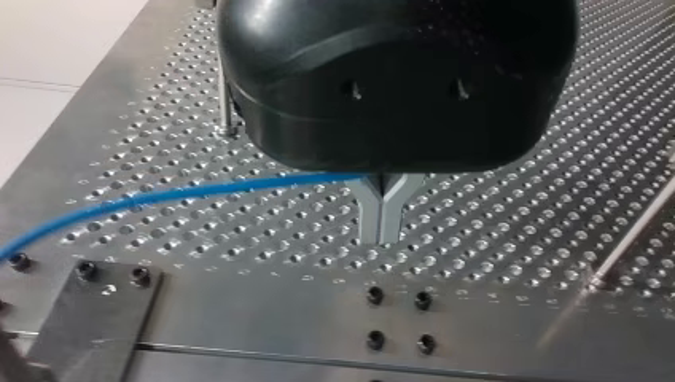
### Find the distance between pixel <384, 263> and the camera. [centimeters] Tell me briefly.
The depth at pixel <384, 263> is 32.3 cm.

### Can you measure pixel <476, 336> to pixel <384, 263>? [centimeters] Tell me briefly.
The distance from pixel <476, 336> to pixel <384, 263> is 7.3 cm.

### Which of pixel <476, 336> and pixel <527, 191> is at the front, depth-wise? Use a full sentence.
Between pixel <476, 336> and pixel <527, 191>, the one more in the foreground is pixel <476, 336>.

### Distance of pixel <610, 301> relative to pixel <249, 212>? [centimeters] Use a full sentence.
Taking depth into account, pixel <249, 212> and pixel <610, 301> are 25.2 cm apart.

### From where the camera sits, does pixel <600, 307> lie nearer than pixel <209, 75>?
Yes

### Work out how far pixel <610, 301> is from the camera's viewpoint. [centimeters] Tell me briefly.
The depth at pixel <610, 301> is 32.4 cm.

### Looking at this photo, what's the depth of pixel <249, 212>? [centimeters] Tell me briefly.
Pixel <249, 212> appears at a camera distance of 34.0 cm.

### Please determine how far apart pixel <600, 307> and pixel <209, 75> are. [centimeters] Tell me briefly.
Straight-line distance, pixel <600, 307> to pixel <209, 75>: 37.7 cm.

